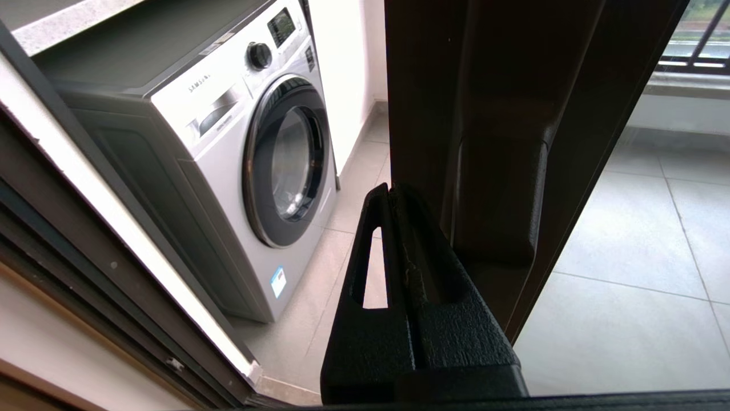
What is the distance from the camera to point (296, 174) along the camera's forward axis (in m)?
1.149

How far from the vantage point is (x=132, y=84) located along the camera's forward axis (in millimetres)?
684

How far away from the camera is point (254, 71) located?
86.3 centimetres

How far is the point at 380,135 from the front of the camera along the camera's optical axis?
183.8 centimetres

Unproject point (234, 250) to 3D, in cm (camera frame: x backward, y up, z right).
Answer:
(-92.1, -11.1, -32.9)

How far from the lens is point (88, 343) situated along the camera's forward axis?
2.019 feet

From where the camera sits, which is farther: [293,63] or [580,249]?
[580,249]

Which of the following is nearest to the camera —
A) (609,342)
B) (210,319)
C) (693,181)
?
(210,319)

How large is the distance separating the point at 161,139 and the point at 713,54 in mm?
2017

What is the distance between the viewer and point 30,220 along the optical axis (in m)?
0.457

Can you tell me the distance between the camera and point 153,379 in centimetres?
77.4

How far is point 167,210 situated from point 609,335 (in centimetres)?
129.9

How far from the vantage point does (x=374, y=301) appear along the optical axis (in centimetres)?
124.2

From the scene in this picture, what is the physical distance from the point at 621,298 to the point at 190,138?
1327 millimetres

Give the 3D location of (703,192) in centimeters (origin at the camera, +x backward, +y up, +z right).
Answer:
(-140.7, 5.0, 130.2)

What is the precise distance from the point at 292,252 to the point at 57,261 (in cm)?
70.2

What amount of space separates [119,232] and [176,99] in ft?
0.875

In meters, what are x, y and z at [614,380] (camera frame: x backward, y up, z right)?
(-1.033, -0.497, 0.706)

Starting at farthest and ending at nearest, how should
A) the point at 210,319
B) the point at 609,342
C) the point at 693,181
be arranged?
the point at 693,181, the point at 609,342, the point at 210,319

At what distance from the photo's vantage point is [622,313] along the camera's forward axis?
3.760ft

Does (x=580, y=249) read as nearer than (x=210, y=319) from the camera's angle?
No

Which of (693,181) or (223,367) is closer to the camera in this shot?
(223,367)

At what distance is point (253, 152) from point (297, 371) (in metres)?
0.687
